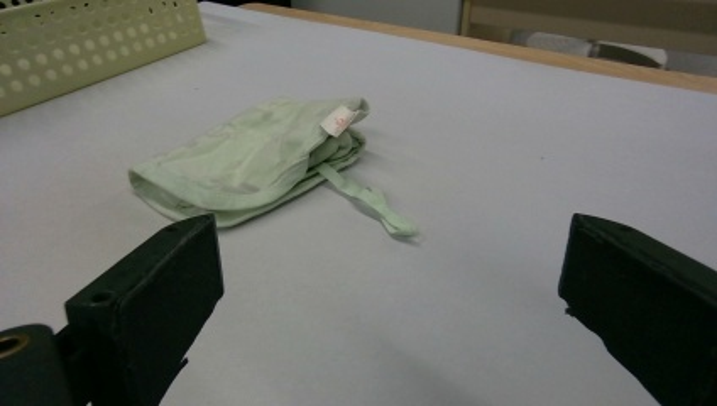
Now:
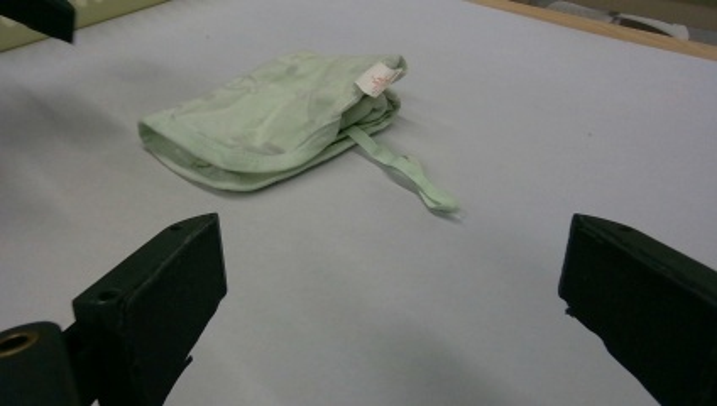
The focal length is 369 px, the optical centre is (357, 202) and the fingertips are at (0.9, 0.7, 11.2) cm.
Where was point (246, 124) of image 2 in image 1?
[225, 167]
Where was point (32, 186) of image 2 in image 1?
[30, 233]
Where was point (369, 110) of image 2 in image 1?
[336, 148]
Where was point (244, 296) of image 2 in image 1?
[218, 323]
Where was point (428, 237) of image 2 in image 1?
[389, 260]
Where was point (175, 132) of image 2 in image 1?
[160, 178]
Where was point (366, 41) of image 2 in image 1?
[340, 86]
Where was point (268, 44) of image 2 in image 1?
[251, 93]
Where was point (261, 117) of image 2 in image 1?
[239, 160]
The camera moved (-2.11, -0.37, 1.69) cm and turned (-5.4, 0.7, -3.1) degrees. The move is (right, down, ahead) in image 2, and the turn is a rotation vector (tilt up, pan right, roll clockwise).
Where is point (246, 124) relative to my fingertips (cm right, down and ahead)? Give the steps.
In image 1: (225, 167)
Lens distortion: small
Without the rotation = (225, 167) rotated by (5.4, -0.7, 3.1) degrees = (221, 124)
Disparity in x = 221 - 246 = -25 px
Pixels from centre = 221 - 357 = -136 px
Depth = (focal length * move right - pixels from centre * move ahead) / disparity = (369 * (-2.11) - (-136) * 1.69) / (-25) = (-778.59 - (-229.84)) / (-25) = -548.75 / (-25) = 21.9 cm
Right of the camera = (x - centre x) * depth / focal length = (246 - 357) * 21.9 / 369 = -6.6 cm
Down from the camera = (y - centre y) * depth / focal length = (124 - 202) * 21.9 / 369 = -4.6 cm
Offset = (right, down, depth) - fingertips = (-6.6, -4.6, 21.9) - (0.9, 0.7, 11.2) = (-7.5, -5.3, 10.7) cm
Would closing now pinch that exact spot? no
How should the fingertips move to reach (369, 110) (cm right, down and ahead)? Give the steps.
In image 1: (336, 148)
Lens distortion: small
Without the rotation = (336, 148) rotated by (5.4, -0.7, 3.1) degrees = (335, 111)
Disparity in x = 335 - 369 = -34 px
Pixels from centre = 335 - 357 = -22 px
Depth = (focal length * move right - pixels from centre * move ahead) / disparity = (369 * (-2.11) - (-22) * 1.69) / (-34) = (-778.59 - (-37.18)) / (-34) = -741.41 / (-34) = 21.8 cm
Right of the camera = (x - centre x) * depth / focal length = (369 - 357) * 21.8 / 369 = 0.7 cm
Down from the camera = (y - centre y) * depth / focal length = (110 - 202) * 21.8 / 369 = -5.4 cm
Offset = (right, down, depth) - fingertips = (0.7, -5.4, 21.8) - (0.9, 0.7, 11.2) = (-0.2, -6.1, 10.6) cm
Would closing now pinch that exact spot? no
